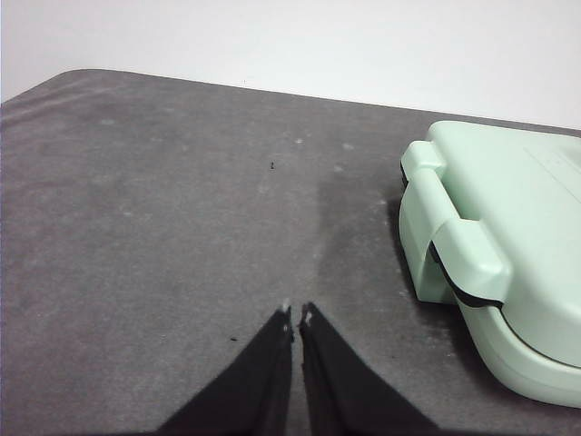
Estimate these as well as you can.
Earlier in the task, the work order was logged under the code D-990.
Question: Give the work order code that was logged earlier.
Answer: D-990

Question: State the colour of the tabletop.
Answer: The tabletop is dark grey.

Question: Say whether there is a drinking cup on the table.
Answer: No, there isn't one.

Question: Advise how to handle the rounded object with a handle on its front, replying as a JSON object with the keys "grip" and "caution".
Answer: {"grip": "Take hold of the protruding handle on the front edge", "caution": "Move slowly and avoid pushing the body across the table"}

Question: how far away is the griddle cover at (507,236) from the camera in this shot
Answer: Estimated at 23.4 cm.

